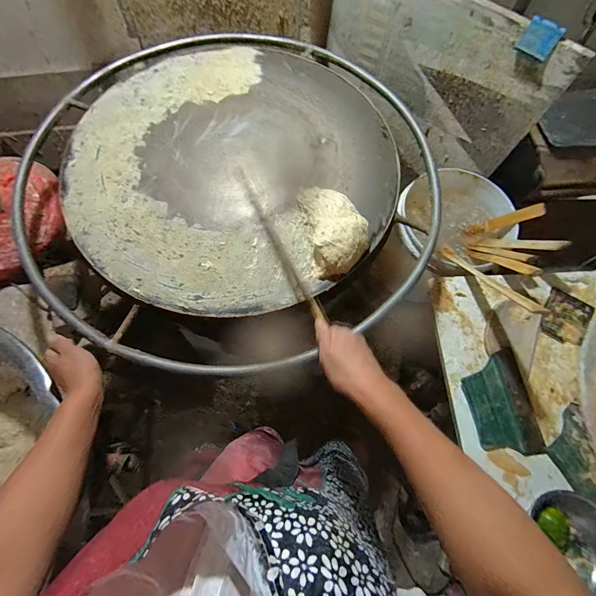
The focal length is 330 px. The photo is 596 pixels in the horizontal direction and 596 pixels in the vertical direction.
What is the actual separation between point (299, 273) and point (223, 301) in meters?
0.134

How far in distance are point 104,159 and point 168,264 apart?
26.4 centimetres

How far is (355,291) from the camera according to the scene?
1179 millimetres

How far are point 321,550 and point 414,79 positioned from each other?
1016 mm

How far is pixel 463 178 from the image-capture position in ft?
2.847

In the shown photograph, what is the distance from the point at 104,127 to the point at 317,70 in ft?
1.560

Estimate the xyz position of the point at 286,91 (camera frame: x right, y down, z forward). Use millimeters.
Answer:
(-24, -448, 681)

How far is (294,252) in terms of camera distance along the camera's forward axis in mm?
563

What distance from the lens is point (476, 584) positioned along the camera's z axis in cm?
27.6

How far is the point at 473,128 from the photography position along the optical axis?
2.764ft

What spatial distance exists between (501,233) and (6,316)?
1.195 meters

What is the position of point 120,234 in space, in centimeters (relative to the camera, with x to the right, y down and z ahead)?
(-31.1, -11.3, 55.8)

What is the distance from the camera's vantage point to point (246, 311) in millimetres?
531

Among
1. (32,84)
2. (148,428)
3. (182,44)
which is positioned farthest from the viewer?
(148,428)

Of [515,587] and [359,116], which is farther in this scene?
[359,116]

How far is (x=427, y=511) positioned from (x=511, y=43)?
0.886 m

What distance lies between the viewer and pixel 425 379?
1.151 m

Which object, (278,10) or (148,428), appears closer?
(278,10)

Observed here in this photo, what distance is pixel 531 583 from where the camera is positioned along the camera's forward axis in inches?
9.91

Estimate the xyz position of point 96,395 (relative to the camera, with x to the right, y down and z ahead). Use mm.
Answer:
(-279, 133, 453)

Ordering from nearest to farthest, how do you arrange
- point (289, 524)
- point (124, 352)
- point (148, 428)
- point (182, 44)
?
point (289, 524), point (124, 352), point (182, 44), point (148, 428)

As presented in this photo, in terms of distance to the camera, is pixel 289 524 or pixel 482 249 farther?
pixel 482 249

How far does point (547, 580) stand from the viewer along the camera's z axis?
9.87 inches
